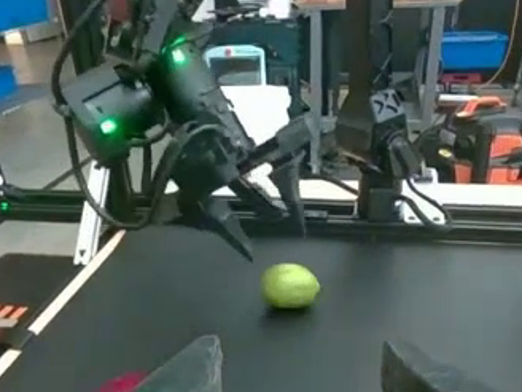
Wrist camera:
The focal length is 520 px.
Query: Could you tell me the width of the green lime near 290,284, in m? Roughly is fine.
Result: 0.06 meters
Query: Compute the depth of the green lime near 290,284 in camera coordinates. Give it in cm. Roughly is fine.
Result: 53 centimeters
